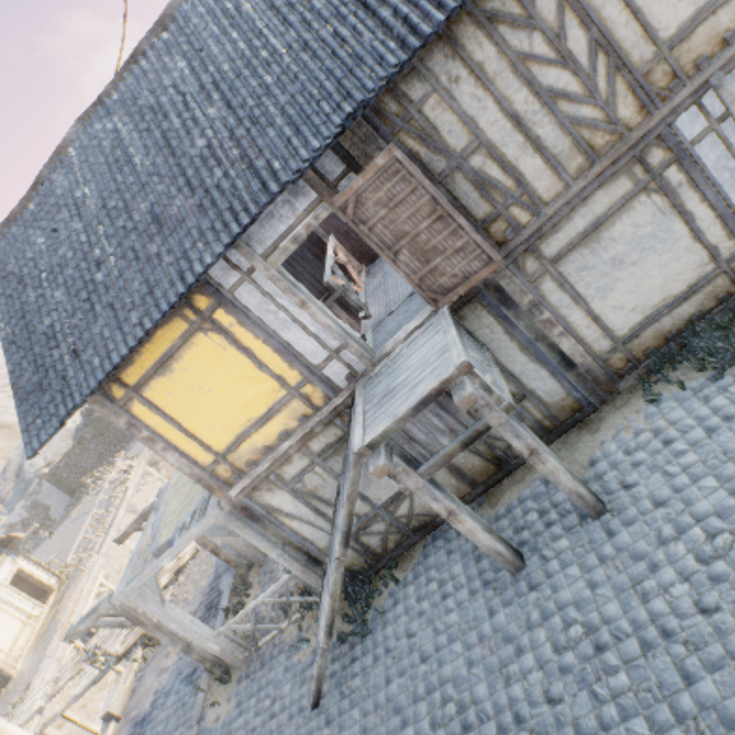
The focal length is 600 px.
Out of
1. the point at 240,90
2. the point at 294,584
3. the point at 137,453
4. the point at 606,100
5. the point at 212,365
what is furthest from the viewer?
the point at 137,453

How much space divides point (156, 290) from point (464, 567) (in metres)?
6.21

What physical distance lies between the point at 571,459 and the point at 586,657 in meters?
3.01

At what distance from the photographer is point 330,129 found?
705 centimetres

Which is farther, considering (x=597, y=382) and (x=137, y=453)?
(x=137, y=453)

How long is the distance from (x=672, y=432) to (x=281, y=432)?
573cm

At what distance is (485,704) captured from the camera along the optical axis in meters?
7.64

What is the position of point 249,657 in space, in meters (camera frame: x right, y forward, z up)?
(-2.41, 12.49, -5.87)

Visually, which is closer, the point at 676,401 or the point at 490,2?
the point at 490,2

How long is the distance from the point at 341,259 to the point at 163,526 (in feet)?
20.9

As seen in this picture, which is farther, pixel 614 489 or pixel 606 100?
pixel 614 489

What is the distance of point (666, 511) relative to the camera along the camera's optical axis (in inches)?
294

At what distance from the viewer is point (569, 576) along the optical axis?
792cm

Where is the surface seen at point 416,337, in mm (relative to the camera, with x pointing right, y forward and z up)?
(698, 8674, 452)

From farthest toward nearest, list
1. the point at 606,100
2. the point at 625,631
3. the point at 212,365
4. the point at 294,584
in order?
the point at 294,584, the point at 212,365, the point at 606,100, the point at 625,631

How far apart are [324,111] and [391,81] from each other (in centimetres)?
88

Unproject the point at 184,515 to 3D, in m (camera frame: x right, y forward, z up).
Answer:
(-3.39, 11.17, -2.70)

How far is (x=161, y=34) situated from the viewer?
30.9ft

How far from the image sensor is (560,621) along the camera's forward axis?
24.9ft

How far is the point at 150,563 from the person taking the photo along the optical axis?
36.8 feet

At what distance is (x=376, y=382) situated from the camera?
870 centimetres

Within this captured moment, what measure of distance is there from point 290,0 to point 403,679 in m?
9.65

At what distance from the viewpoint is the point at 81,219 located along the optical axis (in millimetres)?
9684
